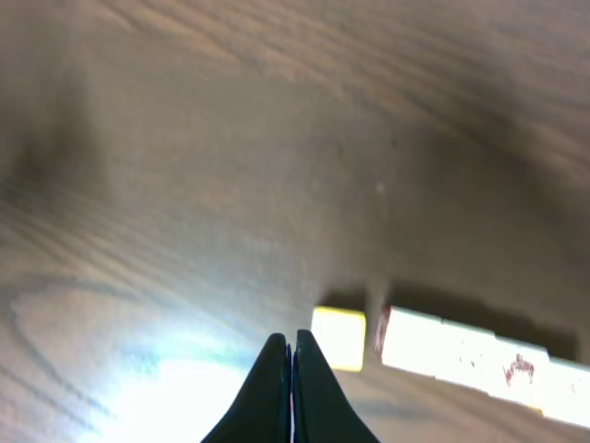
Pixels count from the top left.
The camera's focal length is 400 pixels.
The camera is separated from pixel (133, 298) by 26.5 cm.
The actual distance between pixel (347, 352) and pixel (133, 298) is close to 14.5 cm.
Depth-wise, of pixel (347, 352) and pixel (326, 213), the nearer is pixel (347, 352).
Taking depth into account, pixel (113, 192) and pixel (295, 233) are 13.2 cm apart.
Pixel (113, 192) lies at roughly 27.8 cm from the camera.
Looking through the camera, pixel (149, 254) is about 27.0 cm away.
